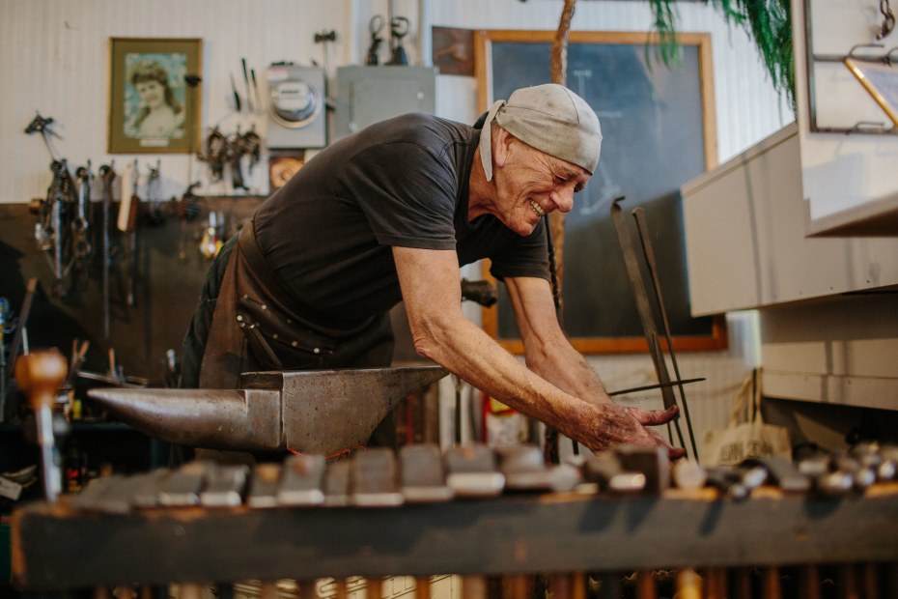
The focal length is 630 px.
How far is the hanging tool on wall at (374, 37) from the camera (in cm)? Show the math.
Edge pixels: (377, 14), (372, 66)
Actual size ~ 26.9 cm
Size in the image = sqrt((377 - 372)**2 + (66 - 14)**2) = 52 px
Depth = focal length * actual size / size in the image = 630 * 26.9 / 52 = 325.9 cm
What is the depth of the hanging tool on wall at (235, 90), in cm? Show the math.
Edge pixels: (231, 73), (239, 112)
Actual size ~ 20.9 cm
Size in the image = sqrt((239 - 231)**2 + (112 - 73)**2) = 40 px
Depth = focal length * actual size / size in the image = 630 * 20.9 / 40 = 329.2 cm
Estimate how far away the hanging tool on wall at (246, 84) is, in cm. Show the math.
Edge pixels: (243, 57), (251, 111)
Actual size ~ 28.8 cm
Size in the image = sqrt((251 - 243)**2 + (111 - 57)**2) = 55 px
Depth = focal length * actual size / size in the image = 630 * 28.8 / 55 = 329.9 cm
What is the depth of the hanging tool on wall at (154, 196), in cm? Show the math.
Edge pixels: (151, 165), (156, 225)
Actual size ~ 30.8 cm
Size in the image = sqrt((156 - 151)**2 + (225 - 165)**2) = 60 px
Depth = focal length * actual size / size in the image = 630 * 30.8 / 60 = 323.4 cm
